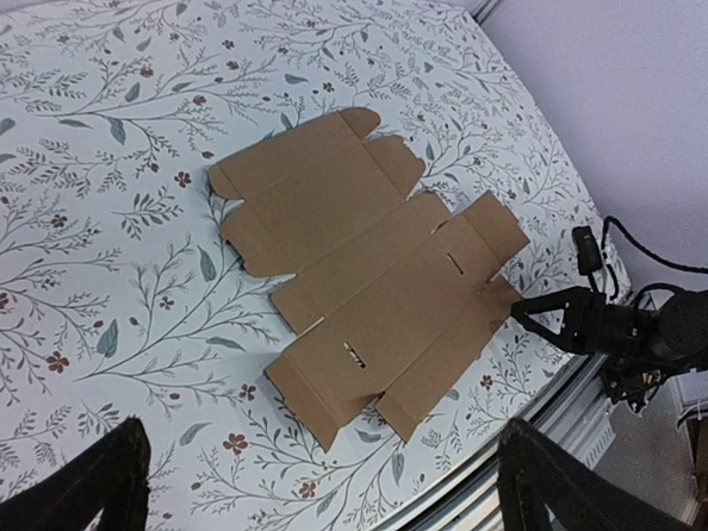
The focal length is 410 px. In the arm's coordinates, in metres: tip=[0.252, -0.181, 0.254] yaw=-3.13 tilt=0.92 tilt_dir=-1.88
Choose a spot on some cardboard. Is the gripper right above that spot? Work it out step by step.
Cardboard: at (396, 299)
Going straight down, the gripper lands at: (205, 418)
Error right in the image ≈ 0.185 m
Error up in the image ≈ 0.124 m
Image right, in the arm's axes = (cos(yaw), sin(yaw)) = (cos(-3.13), sin(-3.13)) = (-1.000, -0.012)
Image up, in the arm's axes = (-sin(yaw), cos(yaw)) = (0.012, -1.000)
Move = error right · image right + error up · image up = 0.185 · (-1.000, -0.012) + 0.124 · (0.012, -1.000) = (-0.184, -0.126) m
Goal = tip + move = (0.252, -0.181) + (-0.184, -0.126) = (0.068, -0.307) m
Distance to move = √((-0.184)² + (-0.126)²) = 0.223 m
Lined up (within 0.02 m)? 0.223 ≥ 0.02, so no
